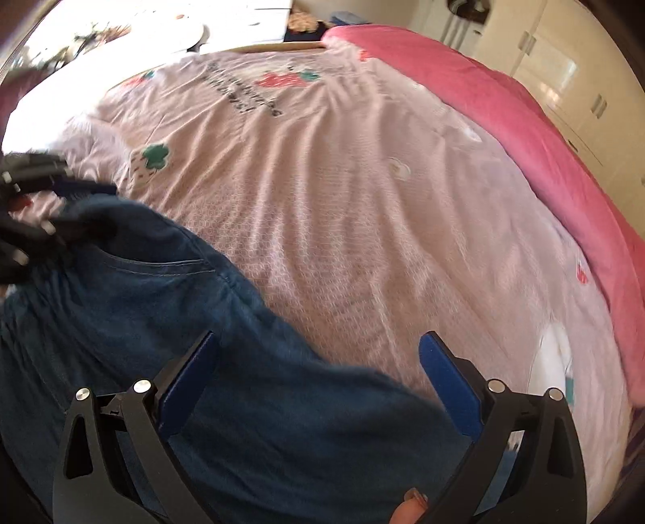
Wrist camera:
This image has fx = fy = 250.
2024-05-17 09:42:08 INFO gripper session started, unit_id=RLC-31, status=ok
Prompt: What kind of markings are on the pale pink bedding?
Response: It has scattered printed pictures, including small red and green designs, on a pale pink background.

Prompt: Range to the point at <451, 441>? Tell me briefly.
Response: Approximately 109 mm.

Prompt: Work out how far the point at <217, 389> is from the camera's viewpoint. Tell me briefly.
Response: Close to 107 mm.

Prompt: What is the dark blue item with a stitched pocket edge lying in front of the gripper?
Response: It is a denim garment that looks like a pair of jeans.

Prompt: Which one is closer to the lens, the point at <173, 157> or the spot seen at <262, 423>, in this image? Answer in a sentence.
Response: The spot seen at <262, 423> is closer.

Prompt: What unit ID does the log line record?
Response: RLC-31

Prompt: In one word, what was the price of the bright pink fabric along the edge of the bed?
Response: Unknown

Prompt: Which is the more faraway one, the point at <166, 284> or the point at <505, 133>? Answer in a sentence.
Response: The point at <505, 133> is further.

